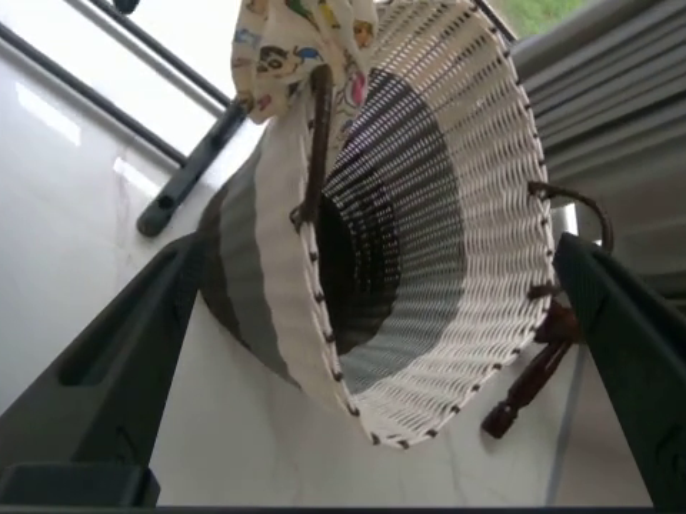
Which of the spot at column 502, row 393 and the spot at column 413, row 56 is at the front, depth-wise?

The spot at column 413, row 56.

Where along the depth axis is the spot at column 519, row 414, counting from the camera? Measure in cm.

118.7 centimetres.

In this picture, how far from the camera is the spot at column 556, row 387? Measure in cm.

130.2 centimetres.

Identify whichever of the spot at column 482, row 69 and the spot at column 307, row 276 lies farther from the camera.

The spot at column 482, row 69.

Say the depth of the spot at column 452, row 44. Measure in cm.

67.1 centimetres.

